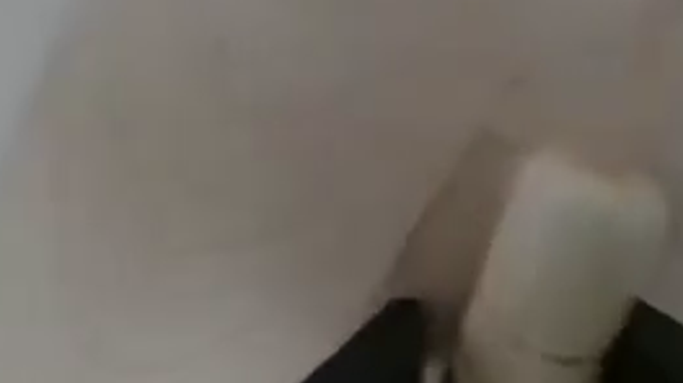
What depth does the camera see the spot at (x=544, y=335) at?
8.2 cm
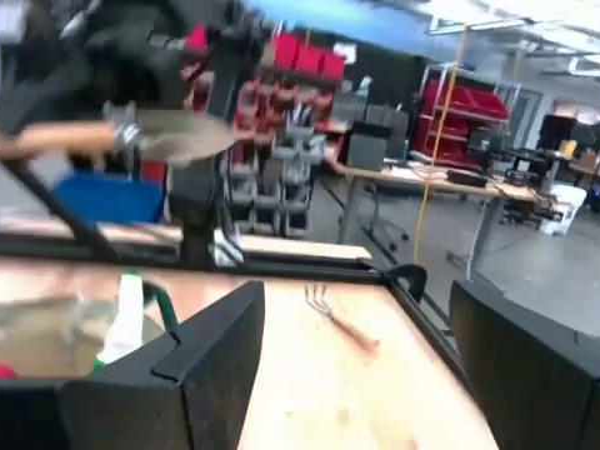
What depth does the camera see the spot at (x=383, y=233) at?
368.7 cm
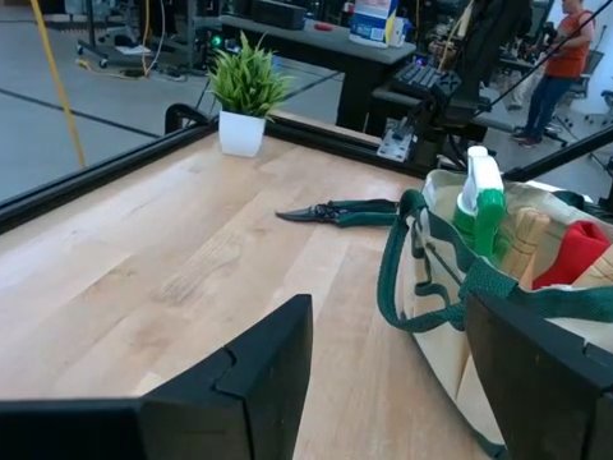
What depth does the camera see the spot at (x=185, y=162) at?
61.2 cm
